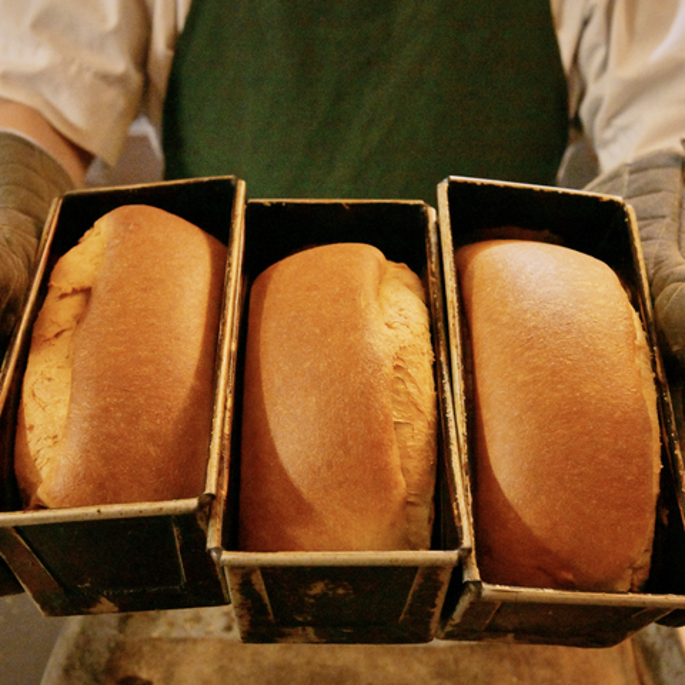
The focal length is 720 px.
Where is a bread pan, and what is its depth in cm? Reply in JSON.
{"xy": [343, 577], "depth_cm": 34.3}
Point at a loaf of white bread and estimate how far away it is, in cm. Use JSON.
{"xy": [560, 420], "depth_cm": 37.0}
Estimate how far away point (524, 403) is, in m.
0.380
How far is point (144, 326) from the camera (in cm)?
39.8
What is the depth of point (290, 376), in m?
0.393
